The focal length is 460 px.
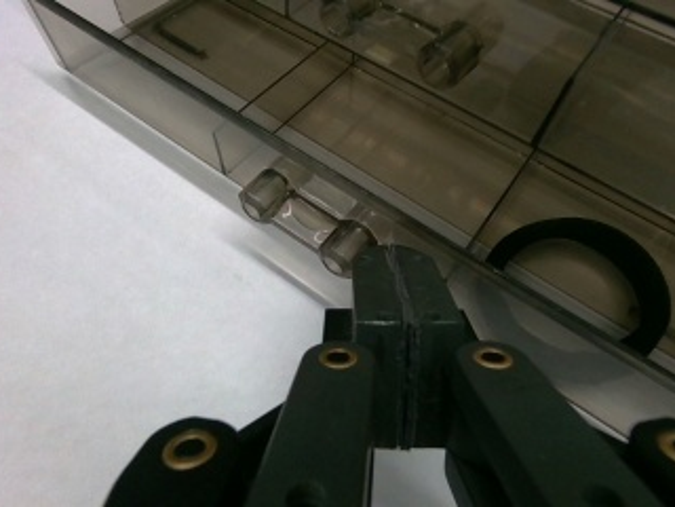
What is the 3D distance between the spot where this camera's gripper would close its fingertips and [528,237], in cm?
3.9

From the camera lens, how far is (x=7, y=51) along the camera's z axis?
16.8cm

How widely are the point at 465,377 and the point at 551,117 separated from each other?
0.062 metres

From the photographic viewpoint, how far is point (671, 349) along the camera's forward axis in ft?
0.330

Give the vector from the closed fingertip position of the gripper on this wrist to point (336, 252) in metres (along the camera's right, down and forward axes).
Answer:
(-0.012, -0.007, -0.016)

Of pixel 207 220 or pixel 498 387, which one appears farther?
pixel 207 220

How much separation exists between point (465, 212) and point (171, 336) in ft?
0.292

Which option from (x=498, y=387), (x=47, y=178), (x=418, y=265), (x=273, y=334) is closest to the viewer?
(x=498, y=387)

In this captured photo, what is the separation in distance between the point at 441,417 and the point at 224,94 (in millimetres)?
130

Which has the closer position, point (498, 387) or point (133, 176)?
point (498, 387)

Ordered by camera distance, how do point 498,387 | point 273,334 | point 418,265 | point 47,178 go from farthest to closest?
point 47,178, point 273,334, point 418,265, point 498,387

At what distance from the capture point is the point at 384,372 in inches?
2.89

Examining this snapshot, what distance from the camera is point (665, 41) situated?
0.074 metres

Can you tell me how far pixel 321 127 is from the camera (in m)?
0.151

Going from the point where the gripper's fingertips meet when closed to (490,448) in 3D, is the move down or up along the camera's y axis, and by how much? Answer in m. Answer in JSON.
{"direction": "down", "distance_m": 0.018}

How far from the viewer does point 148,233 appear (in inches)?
5.16

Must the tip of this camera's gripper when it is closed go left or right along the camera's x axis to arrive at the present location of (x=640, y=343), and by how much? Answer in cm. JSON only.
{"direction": "right", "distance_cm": 5.6}

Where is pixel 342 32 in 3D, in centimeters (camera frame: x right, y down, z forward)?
(0.1, -4.9, 10.2)

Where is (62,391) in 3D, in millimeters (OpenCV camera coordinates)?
(-64, 32, 108)

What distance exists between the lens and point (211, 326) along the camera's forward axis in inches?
4.64

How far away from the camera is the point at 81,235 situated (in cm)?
13.0

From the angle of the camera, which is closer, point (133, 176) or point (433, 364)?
point (433, 364)

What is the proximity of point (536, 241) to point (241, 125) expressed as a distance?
0.080m

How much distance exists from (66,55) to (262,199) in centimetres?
10.6

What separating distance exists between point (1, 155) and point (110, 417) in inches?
3.67

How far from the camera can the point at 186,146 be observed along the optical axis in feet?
0.471

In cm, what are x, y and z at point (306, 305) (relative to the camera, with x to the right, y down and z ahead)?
(-0.8, 1.4, 12.2)
